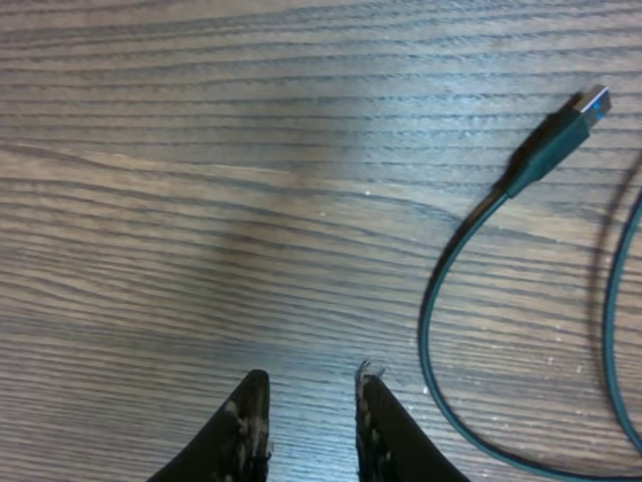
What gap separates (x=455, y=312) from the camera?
0.592 ft

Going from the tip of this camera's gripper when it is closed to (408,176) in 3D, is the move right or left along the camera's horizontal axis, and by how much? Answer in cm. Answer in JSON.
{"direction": "right", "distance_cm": 3.6}

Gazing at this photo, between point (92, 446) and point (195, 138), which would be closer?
point (195, 138)

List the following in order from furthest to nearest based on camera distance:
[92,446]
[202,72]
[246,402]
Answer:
[92,446]
[202,72]
[246,402]

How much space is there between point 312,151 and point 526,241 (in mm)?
93

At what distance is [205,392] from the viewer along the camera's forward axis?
0.622 ft

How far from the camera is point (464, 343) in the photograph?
0.599 feet

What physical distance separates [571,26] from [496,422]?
0.533 feet

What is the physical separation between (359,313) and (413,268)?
0.097ft

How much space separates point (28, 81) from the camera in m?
0.171

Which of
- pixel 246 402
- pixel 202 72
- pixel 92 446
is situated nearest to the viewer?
pixel 246 402

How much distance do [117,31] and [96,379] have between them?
146 millimetres

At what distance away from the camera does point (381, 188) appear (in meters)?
0.174

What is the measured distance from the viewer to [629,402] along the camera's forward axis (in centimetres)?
18.4

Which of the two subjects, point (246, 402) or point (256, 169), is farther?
point (256, 169)

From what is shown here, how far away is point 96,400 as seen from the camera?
7.54 inches

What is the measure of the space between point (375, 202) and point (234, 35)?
8.5cm

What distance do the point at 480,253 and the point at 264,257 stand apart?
8.8 cm

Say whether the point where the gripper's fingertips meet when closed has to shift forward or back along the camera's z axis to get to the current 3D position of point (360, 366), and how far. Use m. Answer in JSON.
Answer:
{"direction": "forward", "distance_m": 0.090}

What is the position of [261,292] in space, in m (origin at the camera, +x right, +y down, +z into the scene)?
(-0.025, 0.021, 0.182)

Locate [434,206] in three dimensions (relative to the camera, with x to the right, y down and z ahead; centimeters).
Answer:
(4.5, -1.4, 17.4)

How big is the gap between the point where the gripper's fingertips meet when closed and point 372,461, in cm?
2.2

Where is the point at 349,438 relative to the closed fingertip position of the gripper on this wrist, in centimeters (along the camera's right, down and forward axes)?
(1.4, 5.3, 9.6)

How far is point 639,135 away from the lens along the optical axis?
0.167 meters

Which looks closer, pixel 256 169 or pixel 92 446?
pixel 256 169

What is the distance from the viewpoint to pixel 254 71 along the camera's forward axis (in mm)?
168

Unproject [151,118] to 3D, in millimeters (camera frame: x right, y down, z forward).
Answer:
(-67, -49, 172)
